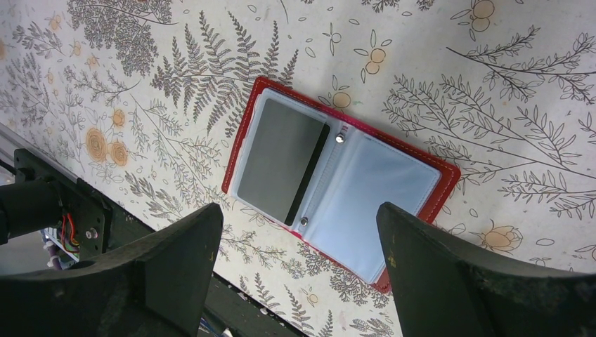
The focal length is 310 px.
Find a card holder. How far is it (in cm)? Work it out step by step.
Location: (334, 168)
Opposite edges: (304, 240), (360, 122)
Span in the image = sqrt((360 - 304)^2 + (240 - 122)^2) = 131 px
Physical span ≈ 9.9 cm
Distance from the camera = focal length * physical span / span in the image = 310 * 9.9 / 131 = 23.4 cm
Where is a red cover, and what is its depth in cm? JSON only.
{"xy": [450, 172], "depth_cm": 18.5}
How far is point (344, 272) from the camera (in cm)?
23.6
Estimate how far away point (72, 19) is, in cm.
32.3
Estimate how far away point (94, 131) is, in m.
0.343
